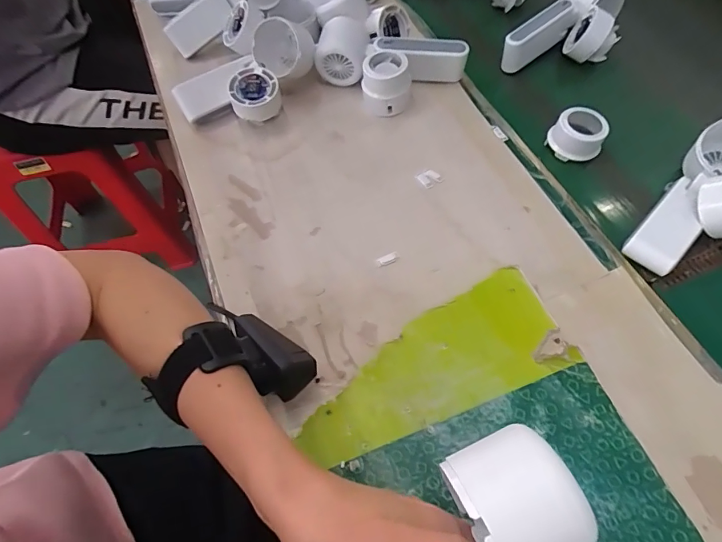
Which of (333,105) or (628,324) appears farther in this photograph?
(333,105)

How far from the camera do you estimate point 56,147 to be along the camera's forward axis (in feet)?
2.832

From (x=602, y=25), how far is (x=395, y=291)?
0.392m

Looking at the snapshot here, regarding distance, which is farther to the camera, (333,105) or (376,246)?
(333,105)

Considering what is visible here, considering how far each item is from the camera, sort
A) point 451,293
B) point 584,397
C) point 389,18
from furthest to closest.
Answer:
point 389,18
point 451,293
point 584,397

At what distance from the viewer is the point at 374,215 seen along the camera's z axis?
1.374ft

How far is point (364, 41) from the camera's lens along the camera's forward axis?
49.3 cm

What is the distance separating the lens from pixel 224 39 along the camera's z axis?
0.531m

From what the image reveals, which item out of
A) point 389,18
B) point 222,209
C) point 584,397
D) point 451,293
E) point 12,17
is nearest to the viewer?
point 584,397

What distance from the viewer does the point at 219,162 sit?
0.469 metres

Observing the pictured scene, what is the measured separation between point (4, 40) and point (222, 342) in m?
0.784

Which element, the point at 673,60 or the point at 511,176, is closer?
the point at 511,176

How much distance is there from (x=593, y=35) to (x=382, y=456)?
1.659ft

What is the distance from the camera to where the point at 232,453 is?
23.1cm

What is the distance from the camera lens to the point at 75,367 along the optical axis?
3.408ft

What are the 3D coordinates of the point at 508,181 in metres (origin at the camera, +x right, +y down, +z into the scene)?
(0.147, -0.088, 0.432)

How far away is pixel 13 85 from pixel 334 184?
684 mm

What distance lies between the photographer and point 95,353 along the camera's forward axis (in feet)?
3.396

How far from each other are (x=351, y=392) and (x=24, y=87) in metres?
0.823

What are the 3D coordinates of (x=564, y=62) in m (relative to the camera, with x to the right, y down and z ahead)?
(0.245, -0.251, 0.527)

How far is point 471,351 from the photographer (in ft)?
1.145

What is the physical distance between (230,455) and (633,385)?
291mm

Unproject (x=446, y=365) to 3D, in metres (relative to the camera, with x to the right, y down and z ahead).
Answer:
(0.068, 0.076, 0.345)
